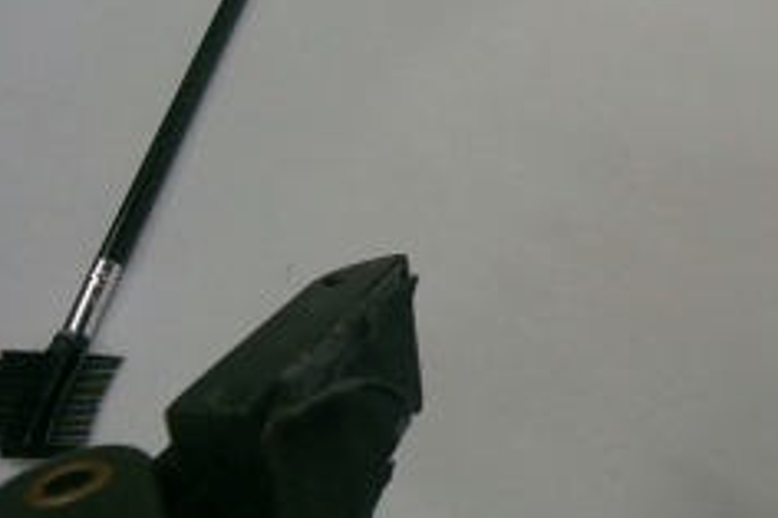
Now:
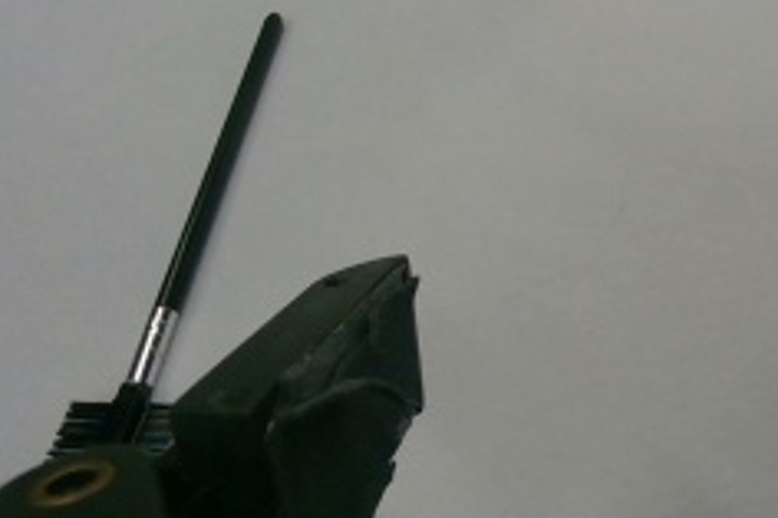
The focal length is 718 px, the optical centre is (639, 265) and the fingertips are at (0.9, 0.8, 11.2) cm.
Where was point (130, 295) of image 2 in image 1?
[70, 246]
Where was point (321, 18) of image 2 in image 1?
out of view
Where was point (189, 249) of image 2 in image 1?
[136, 204]
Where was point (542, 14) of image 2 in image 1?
out of view
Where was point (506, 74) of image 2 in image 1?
[471, 46]
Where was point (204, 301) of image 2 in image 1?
[150, 256]
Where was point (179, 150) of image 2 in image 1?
[130, 110]
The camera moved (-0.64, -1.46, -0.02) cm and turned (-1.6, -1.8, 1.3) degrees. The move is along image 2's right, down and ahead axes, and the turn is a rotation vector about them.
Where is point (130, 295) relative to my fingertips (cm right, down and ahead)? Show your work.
Same point in image 1: (70, 246)
Lens distortion: small
Without the rotation = (70, 246) rotated by (1.6, 1.8, -1.3) degrees = (105, 239)
Parallax in y = 239 - 295 = -56 px
Pixels from centre = 239 - 265 = -26 px
Depth = (focal length * move down - pixels from centre * move ahead) / parallax = (718 * (-1.46) - (-26) * (-0.02)) / (-56) = (-1048.28 - 0.52) / (-56) = -1048.8 / (-56) = 18.7 cm
Right of the camera ~ -13.4 cm
Down from the camera ~ 0.8 cm
From the fingertips = (right, down, depth) - fingertips = (-13.4, 0.8, 18.7) - (0.9, 0.8, 11.2) = (-14.3, 0.0, 7.5) cm
Is that point where the fingertips would close? no
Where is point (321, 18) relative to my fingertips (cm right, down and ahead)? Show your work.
Same point in image 1: out of view, so can't triangulate
Estimated depth ~ 24.7 cm
Right of the camera = (x - centre x) * depth / focal length = (321 - 639) * 24.7 / 718 = -10.9 cm
Down from the camera = (y - centre y) * depth / focal length = (18 - 265) * 24.7 / 718 = -8.5 cm
From the fingertips = (right, down, depth) - fingertips = (-10.9, -8.5, 24.7) - (0.9, 0.8, 11.2) = (-11.8, -9.3, 13.5) cm
Is that point where the fingertips would close? no
